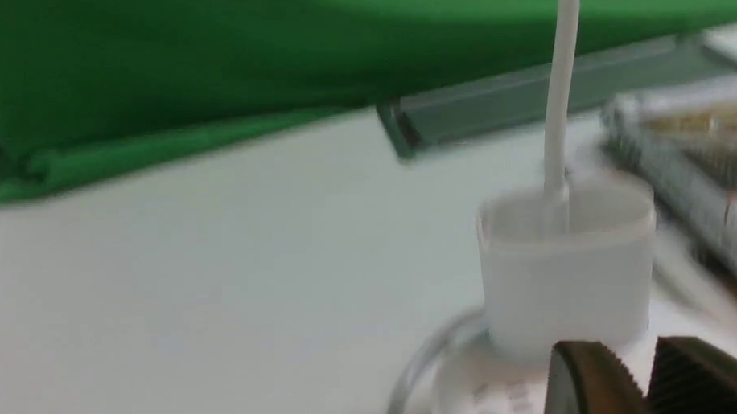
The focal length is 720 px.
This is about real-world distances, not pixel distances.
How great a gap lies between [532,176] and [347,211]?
134 mm

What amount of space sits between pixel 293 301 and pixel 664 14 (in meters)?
0.430

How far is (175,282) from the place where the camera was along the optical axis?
0.477 metres

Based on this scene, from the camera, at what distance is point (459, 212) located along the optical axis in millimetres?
495

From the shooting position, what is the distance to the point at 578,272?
11.43 inches

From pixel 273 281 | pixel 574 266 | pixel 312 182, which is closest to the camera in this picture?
pixel 574 266

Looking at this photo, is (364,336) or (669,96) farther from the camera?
(669,96)

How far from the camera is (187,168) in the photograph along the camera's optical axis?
62.8 cm

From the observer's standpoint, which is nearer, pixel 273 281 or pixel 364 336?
pixel 364 336

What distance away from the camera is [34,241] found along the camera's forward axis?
55.6 cm

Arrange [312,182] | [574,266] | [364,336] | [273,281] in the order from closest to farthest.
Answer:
[574,266], [364,336], [273,281], [312,182]

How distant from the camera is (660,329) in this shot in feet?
1.035

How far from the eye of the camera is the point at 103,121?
0.610 metres

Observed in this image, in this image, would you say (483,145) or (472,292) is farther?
(483,145)

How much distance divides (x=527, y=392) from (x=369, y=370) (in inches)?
3.79

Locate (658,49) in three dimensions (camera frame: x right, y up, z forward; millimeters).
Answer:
(260, 142, 661)

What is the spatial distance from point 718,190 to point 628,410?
34.4 cm

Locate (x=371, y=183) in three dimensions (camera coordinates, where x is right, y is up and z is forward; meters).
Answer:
(0.002, 0.018, 0.550)

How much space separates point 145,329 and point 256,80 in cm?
25.7

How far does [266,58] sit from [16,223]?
0.243m

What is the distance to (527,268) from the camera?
292 millimetres

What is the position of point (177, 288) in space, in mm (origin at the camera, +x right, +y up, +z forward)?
(-124, -53, 469)

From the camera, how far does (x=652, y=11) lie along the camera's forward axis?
2.096 feet
